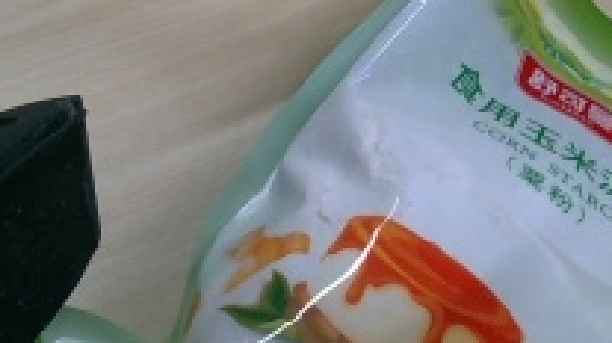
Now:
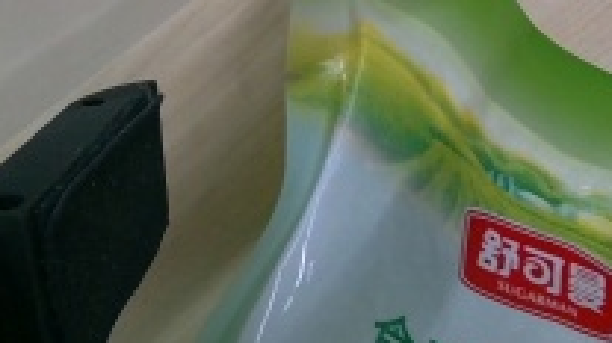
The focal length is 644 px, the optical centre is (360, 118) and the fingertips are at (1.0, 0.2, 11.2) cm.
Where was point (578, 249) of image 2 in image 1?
[598, 101]
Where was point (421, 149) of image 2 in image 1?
out of view
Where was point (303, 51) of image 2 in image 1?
out of view
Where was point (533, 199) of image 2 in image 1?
[570, 71]
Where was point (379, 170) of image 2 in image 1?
out of view
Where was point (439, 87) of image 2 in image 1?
out of view
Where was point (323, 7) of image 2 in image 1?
out of view
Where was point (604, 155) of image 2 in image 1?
out of view
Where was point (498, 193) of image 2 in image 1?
[547, 56]
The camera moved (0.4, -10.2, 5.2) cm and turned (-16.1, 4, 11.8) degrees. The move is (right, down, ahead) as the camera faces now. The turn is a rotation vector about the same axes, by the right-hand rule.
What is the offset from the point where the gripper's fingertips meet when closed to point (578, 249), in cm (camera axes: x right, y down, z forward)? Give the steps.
Same point in image 1: (598, 101)
Lens distortion: small
With the camera's turn undone = (598, 101) rotated by (16.1, -4, -11.8) degrees = (533, -129)
Parallax in y = -129 − 249 = -378 px
Pixels from centre = -129 − 118 = -247 px
Depth = (focal length × move down − pixels from centre × move ahead) / parallax = (644 × (-10.2) − (-247) × 5.2) / (-378) = (-6568.8 − (-1284.4)) / (-378) = -5284.4 / (-378) = 14.0 cm
Right of the camera = (x − centre x) × depth / focal length = (578 − 360) × 14.0 / 644 = 4.7 cm
Down from the camera = (y − centre y) × depth / focal length = (249 − 118) × 14.0 / 644 = 2.8 cm
Offset = (right, down, depth) − fingertips = (4.7, 2.8, 14.0) − (1.0, 0.2, 11.2) = (3.7, 2.6, 2.8) cm
Would closing now pinch that exact spot? no
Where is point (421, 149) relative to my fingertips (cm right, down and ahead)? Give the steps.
Same point in image 1: out of view, so can't triangulate
Estimated depth ≈ 12.6 cm
Right of the camera = (x − centre x) × depth / focal length = (421 − 360) × 12.6 / 644 = 1.2 cm
Down from the camera = (y − centre y) × depth / focal length = (149 − 118) × 12.6 / 644 = 0.6 cm
Offset = (right, down, depth) − fingertips = (1.2, 0.6, 12.6) − (1.0, 0.2, 11.2) = (0.2, 0.4, 1.4) cm
Would closing now pinch that exact spot? maybe
